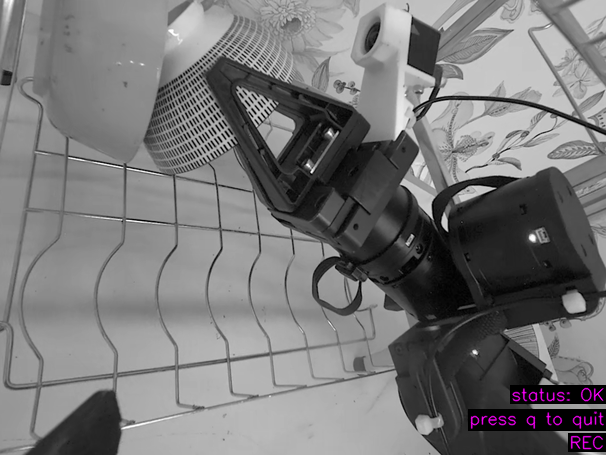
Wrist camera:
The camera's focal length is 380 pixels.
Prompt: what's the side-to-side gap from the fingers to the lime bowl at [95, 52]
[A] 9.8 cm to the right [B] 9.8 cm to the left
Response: B

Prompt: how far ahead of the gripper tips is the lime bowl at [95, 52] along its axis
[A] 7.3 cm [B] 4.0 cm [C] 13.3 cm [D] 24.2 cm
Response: C

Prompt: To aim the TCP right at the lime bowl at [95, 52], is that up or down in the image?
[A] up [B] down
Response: A

